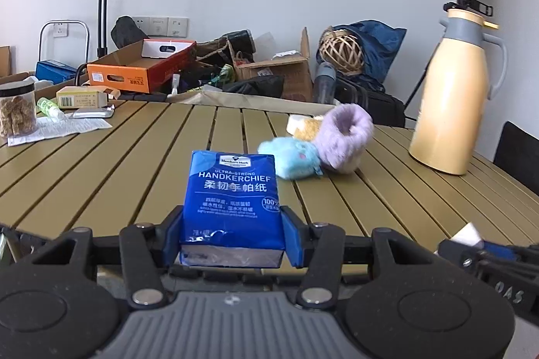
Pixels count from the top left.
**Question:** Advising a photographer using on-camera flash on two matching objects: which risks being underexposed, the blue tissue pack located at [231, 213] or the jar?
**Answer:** the jar

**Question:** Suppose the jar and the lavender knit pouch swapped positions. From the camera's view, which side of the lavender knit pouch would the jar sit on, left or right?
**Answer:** right

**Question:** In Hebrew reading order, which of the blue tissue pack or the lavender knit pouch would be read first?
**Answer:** the lavender knit pouch

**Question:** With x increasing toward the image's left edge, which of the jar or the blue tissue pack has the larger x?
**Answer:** the jar

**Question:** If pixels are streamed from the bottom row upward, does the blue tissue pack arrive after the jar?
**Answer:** no

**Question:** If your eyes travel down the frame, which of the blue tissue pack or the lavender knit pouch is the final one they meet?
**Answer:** the blue tissue pack

